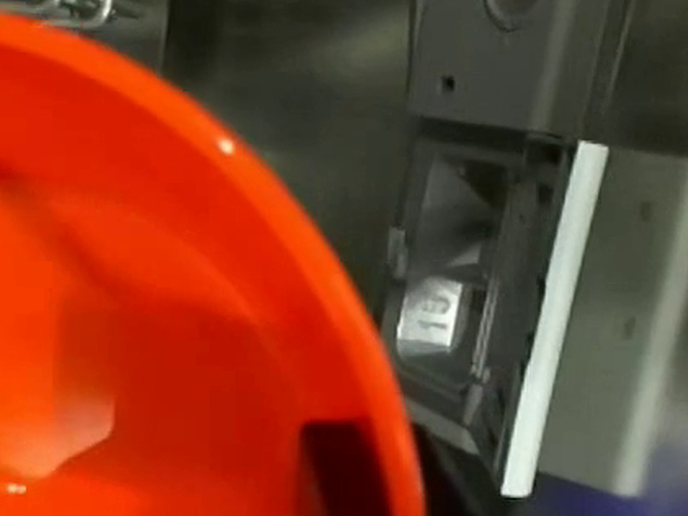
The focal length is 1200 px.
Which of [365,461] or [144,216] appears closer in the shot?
[365,461]

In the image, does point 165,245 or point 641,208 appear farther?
point 641,208

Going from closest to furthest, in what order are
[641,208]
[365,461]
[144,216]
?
[365,461], [144,216], [641,208]

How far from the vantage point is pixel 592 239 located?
1.150ft

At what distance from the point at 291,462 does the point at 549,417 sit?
193 mm

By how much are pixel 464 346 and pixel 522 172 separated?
6.2cm

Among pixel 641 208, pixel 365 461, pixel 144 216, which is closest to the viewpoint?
pixel 365 461

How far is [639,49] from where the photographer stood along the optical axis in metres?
0.37

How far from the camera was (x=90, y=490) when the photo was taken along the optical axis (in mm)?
188

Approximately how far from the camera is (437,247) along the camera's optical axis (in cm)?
43.9

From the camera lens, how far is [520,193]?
398mm

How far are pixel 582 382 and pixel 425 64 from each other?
0.475ft

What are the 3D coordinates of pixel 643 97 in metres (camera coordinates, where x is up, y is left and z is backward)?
(0.044, -0.083, -0.362)

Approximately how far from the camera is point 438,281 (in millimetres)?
437

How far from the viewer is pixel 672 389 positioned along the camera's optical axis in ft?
1.11

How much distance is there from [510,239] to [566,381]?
60 mm

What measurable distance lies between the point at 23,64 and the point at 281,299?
4.5 centimetres

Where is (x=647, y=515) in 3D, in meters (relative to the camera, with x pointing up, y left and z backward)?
(-0.071, -0.082, -0.339)

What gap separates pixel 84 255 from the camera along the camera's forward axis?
0.603 ft

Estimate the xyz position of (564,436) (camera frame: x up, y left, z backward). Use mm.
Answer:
(-53, -63, -359)

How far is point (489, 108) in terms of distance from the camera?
1.358 ft

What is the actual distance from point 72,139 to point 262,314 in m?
0.04
